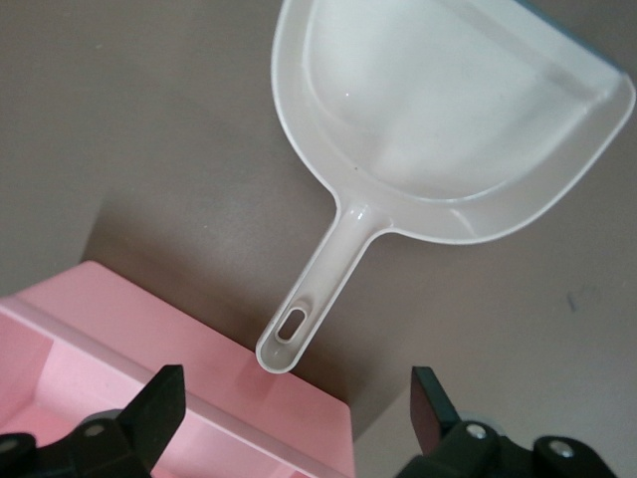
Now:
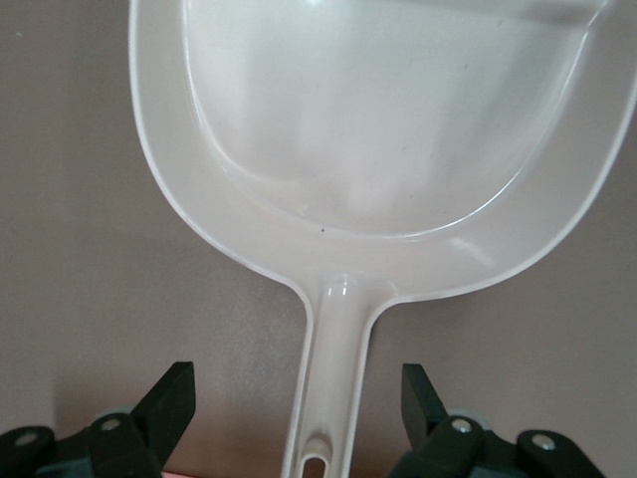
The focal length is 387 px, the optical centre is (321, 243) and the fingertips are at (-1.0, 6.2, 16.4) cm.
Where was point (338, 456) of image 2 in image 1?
[316, 314]
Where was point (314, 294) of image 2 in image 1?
[343, 207]
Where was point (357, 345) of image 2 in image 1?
[357, 250]
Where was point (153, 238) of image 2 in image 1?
[228, 123]
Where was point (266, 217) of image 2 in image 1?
[319, 142]
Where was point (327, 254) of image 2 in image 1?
[353, 186]
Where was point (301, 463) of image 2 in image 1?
[289, 310]
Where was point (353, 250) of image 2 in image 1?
[371, 190]
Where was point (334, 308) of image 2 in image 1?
[351, 222]
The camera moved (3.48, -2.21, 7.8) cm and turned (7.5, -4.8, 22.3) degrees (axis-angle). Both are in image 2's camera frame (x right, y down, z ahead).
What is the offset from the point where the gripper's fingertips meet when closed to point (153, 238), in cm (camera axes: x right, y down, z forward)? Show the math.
In image 1: (228, 123)
Lens distortion: small
Corrected for the turn = (228, 123) rotated by (-7.5, 4.8, -22.3) degrees = (236, 213)
Parallax in x = 236 - 153 = 83 px
Pixels from centre = 236 - 321 = -85 px
Depth = (focal length * move right - pixels from centre * move ahead) / parallax = (387 * 3.48 - (-85) * 7.8) / 83 = (1346.76 - (-663)) / 83 = 2009.76 / 83 = 24.2 cm
Right of the camera = (x - centre x) * depth / focal length = (153 - 321) * 24.2 / 387 = -10.5 cm
Down from the camera = (y - centre y) * depth / focal length = (238 - 243) * 24.2 / 387 = -0.3 cm
From the fingertips = (right, down, depth) - fingertips = (-10.5, -0.3, 24.2) - (-1.0, 6.2, 16.4) = (-9.5, -6.5, 7.8) cm
Would closing now pinch that exact spot? no
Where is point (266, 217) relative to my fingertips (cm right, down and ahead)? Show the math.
In image 1: (319, 142)
Lens distortion: small
Corrected for the turn = (319, 142) rotated by (-7.5, 4.8, -22.3) degrees = (323, 195)
Parallax in x = 323 - 266 = 57 px
Pixels from centre = 323 - 321 = 2 px
Depth = (focal length * move right - pixels from centre * move ahead) / parallax = (387 * 3.48 - 2 * 7.8) / 57 = (1346.76 - 15.6) / 57 = 1331.16 / 57 = 23.4 cm
Right of the camera = (x - centre x) * depth / focal length = (266 - 321) * 23.4 / 387 = -3.3 cm
Down from the camera = (y - centre y) * depth / focal length = (217 - 243) * 23.4 / 387 = -1.6 cm
From the fingertips = (right, down, depth) - fingertips = (-3.3, -1.6, 23.4) - (-1.0, 6.2, 16.4) = (-2.3, -7.8, 7.0) cm
Would closing now pinch that exact spot? no
